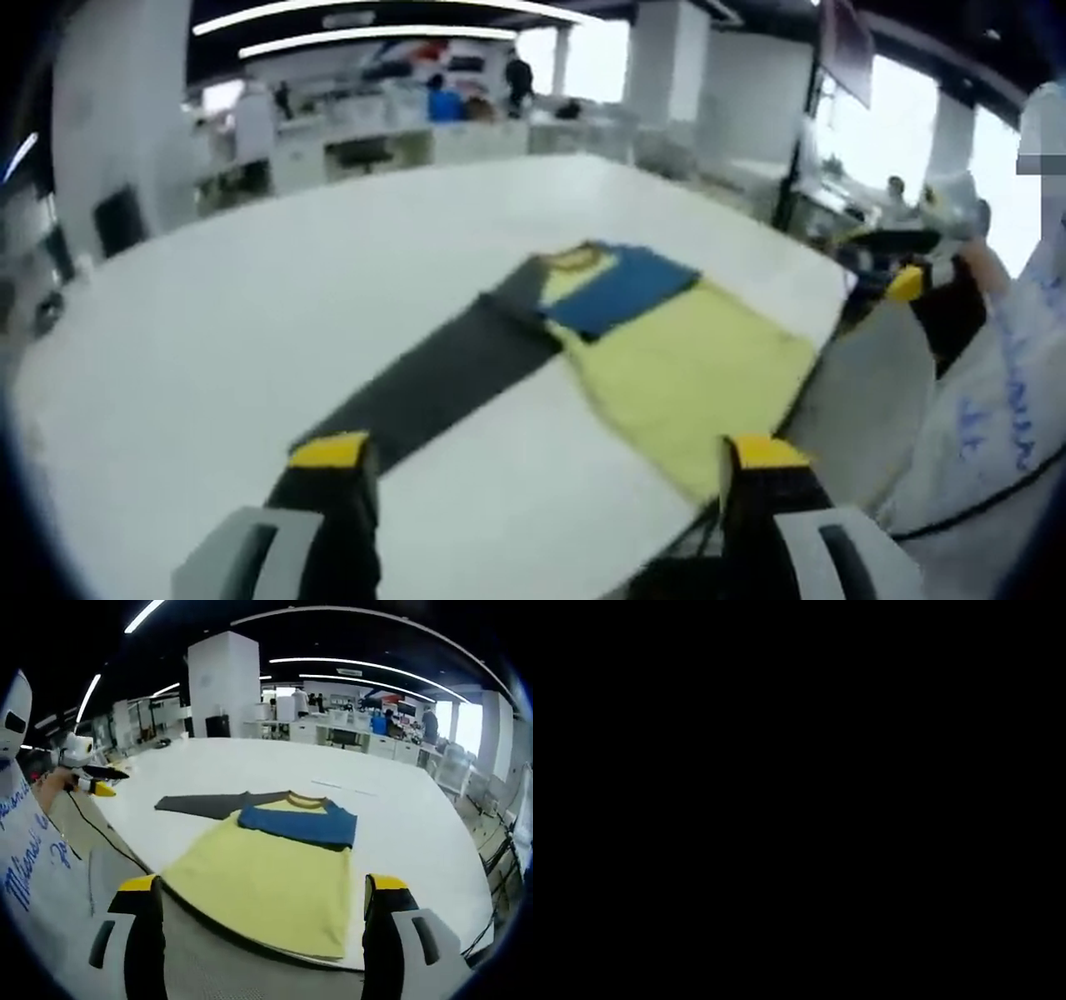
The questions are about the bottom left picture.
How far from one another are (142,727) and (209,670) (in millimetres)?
3856

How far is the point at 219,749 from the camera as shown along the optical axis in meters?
1.13

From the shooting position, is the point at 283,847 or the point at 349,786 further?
the point at 349,786

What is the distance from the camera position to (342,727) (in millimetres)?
2120

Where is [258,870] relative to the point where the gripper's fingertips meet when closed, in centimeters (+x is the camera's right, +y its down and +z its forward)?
(-2.1, 8.3, 20.4)

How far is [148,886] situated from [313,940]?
0.821ft

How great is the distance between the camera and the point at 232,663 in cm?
229.7

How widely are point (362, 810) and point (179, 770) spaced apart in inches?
33.05

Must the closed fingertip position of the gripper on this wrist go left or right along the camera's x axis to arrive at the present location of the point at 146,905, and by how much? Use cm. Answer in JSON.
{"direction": "left", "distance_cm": 6.8}

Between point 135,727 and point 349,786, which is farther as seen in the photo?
point 135,727

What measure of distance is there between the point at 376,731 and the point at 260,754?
6.687 ft

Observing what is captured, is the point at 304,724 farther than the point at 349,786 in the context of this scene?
Yes

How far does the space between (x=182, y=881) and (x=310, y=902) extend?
24.8 cm

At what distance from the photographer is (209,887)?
295 millimetres

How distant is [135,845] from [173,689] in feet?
21.38

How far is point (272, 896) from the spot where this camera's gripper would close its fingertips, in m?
0.19

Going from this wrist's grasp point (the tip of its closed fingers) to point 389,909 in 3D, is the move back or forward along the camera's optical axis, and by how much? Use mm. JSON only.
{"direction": "back", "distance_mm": 70}

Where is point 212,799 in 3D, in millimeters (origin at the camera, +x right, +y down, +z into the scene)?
(-168, -4, 573)

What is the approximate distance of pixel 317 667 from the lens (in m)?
4.84

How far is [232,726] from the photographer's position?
2.85 metres

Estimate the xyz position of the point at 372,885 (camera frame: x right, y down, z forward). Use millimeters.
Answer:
(66, 51, 83)

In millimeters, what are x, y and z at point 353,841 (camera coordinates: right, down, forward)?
(209, 96, 364)

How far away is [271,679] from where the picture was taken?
5881 millimetres

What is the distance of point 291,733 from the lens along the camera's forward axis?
2.47m

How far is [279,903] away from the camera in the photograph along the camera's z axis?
0.27 meters

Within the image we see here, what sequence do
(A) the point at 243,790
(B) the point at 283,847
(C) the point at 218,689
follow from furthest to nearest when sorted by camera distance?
(C) the point at 218,689 > (A) the point at 243,790 > (B) the point at 283,847

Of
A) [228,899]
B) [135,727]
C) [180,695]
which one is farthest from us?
[135,727]
